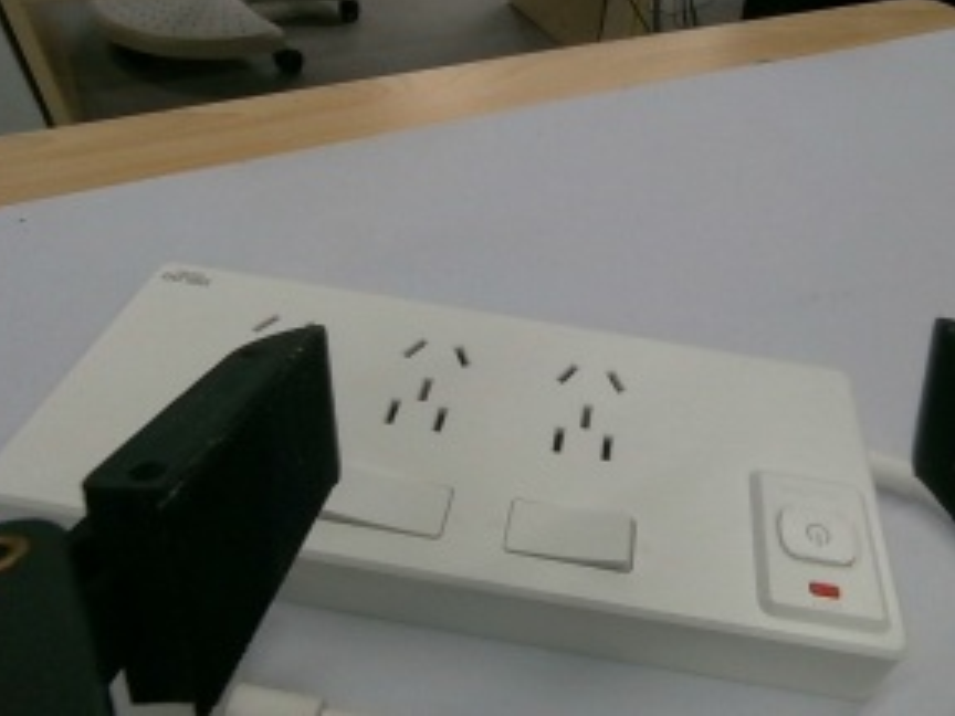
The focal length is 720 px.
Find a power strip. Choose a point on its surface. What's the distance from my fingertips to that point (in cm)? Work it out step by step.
Where the fingertips would meet: pixel (612, 366), depth ~ 11.4 cm
Power strip: pixel (601, 502), depth ~ 17.5 cm
Forward = object depth - fingertip depth = 17.5 - 11.4 = 6.1 cm
Right of the fingertips ~ 0.3 cm
Down from the fingertips ~ 3.7 cm
Total distance = sqrt(forward**2 + right**2 + down**2) = sqrt(6.1**2 + 0.3**2 + 3.7**2) = 7.1 cm
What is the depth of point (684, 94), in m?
0.40
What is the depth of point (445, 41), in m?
1.94
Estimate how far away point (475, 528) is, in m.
0.17
